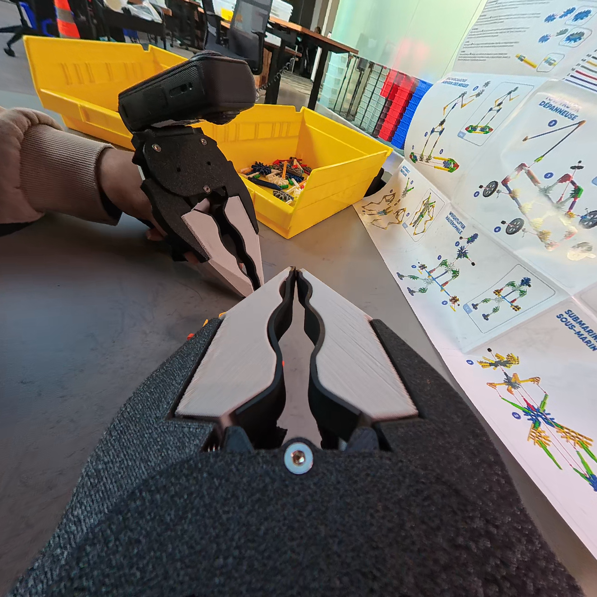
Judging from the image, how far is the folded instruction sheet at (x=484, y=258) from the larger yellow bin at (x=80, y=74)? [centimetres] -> Approx. 66.5 cm.
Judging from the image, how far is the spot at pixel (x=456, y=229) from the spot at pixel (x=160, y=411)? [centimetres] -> Approx. 38.8 cm.
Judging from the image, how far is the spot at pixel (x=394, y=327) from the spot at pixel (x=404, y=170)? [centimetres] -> Approx. 34.1 cm.
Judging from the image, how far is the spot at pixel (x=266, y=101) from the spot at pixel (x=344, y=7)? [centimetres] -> Approx. 286.4 cm.
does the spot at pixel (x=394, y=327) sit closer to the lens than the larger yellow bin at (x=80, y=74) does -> Yes.
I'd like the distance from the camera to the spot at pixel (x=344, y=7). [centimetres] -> Approx. 453.8 cm.
